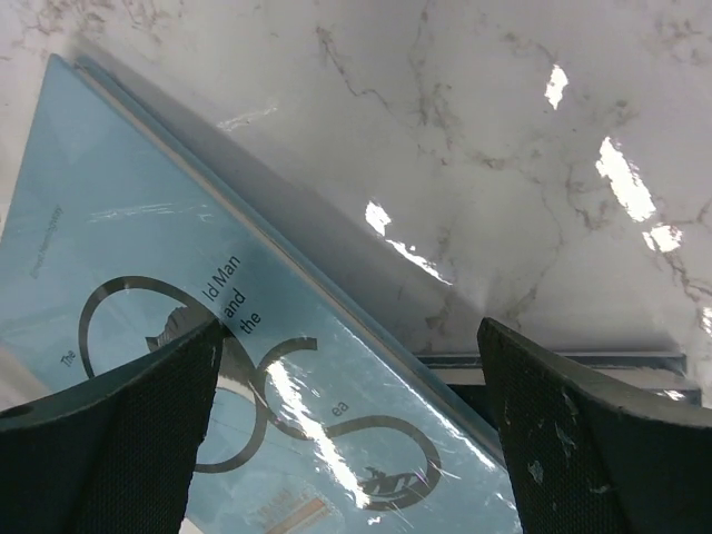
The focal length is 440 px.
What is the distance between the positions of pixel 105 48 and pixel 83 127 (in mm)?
27

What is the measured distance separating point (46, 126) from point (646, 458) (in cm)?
19.0

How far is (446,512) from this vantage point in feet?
0.499

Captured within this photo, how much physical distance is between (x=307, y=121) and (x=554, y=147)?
0.073 m

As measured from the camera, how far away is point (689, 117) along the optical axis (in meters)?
0.110

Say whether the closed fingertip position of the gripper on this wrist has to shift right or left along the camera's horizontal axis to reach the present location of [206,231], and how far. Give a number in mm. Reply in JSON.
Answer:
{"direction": "left", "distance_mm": 46}

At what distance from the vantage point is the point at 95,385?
9.2cm

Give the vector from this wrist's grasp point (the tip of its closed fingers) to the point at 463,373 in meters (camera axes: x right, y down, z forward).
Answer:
(0.043, 0.018, 0.013)

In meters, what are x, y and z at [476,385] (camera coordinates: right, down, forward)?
(0.044, 0.042, 0.154)

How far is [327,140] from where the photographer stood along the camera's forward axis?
138mm

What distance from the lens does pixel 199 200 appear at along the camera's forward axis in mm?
136

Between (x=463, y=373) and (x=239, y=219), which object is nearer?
(x=239, y=219)

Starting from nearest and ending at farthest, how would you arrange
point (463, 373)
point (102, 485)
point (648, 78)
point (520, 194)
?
point (102, 485)
point (648, 78)
point (520, 194)
point (463, 373)

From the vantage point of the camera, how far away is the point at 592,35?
10.7 centimetres

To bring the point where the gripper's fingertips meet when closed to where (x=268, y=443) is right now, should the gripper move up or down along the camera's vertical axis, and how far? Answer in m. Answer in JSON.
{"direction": "down", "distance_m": 0.047}

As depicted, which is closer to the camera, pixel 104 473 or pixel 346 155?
pixel 104 473

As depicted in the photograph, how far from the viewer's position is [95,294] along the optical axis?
6.65 inches

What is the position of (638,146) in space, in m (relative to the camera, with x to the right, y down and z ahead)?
(0.077, -0.033, 0.116)

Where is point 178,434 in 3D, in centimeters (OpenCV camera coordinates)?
(-4.5, 4.3, 11.1)

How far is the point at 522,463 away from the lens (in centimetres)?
11.0

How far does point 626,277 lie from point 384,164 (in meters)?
0.083

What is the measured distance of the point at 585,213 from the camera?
12.8 cm

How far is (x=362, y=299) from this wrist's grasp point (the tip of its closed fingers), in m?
0.018

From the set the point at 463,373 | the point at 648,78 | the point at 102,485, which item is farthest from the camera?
the point at 463,373

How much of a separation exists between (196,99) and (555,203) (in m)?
0.118

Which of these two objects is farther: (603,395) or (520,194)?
(520,194)

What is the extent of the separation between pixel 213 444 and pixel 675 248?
178 millimetres
